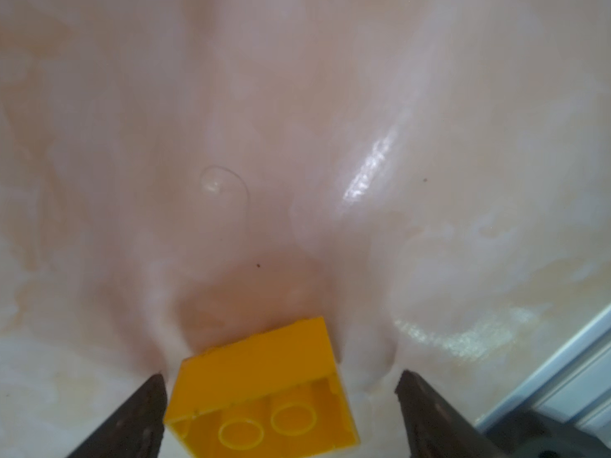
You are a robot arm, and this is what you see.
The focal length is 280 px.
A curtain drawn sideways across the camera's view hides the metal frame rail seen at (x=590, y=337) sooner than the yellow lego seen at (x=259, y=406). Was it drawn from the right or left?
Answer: Right
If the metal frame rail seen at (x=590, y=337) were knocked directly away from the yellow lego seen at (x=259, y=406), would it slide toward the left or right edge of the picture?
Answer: Right
